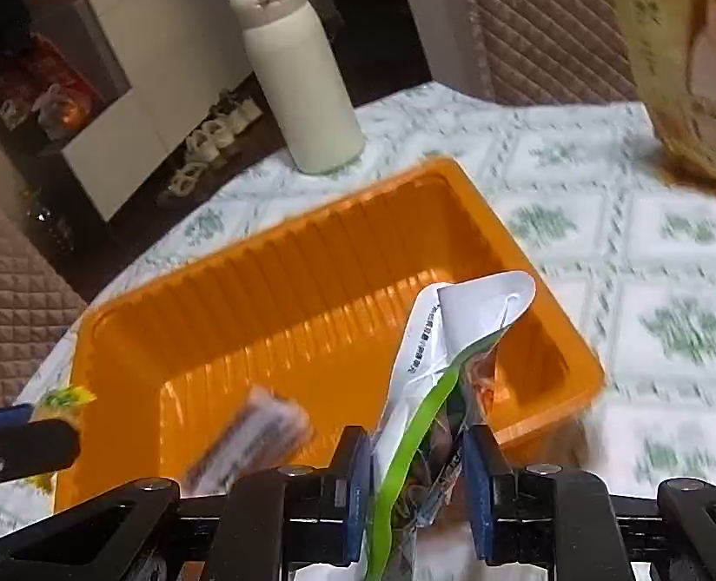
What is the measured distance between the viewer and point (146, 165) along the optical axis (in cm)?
227.3

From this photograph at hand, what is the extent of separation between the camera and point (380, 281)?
0.425 meters

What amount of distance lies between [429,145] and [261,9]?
183mm

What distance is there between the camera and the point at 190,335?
42.6 centimetres

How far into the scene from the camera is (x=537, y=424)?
0.813ft

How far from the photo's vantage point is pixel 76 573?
64mm

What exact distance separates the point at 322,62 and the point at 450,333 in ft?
1.422

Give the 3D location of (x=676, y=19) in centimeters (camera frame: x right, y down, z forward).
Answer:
(17.8, -15.5, 31.4)

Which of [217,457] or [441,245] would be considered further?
[441,245]

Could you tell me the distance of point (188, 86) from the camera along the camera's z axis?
7.967ft

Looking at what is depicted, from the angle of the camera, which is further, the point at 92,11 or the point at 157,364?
the point at 92,11

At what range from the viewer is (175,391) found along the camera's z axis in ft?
1.412

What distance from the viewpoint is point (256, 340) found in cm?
43.3

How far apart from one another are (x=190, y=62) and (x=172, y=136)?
0.321 meters

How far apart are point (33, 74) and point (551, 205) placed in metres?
2.199

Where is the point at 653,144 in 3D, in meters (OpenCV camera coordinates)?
(0.223, -0.111, 0.448)

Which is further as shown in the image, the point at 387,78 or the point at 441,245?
the point at 387,78
